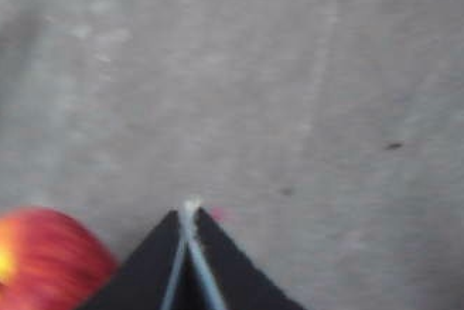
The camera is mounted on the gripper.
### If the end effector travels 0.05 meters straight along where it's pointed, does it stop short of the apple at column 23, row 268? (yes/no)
Yes

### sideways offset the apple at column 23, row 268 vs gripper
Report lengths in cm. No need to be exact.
6 to the left

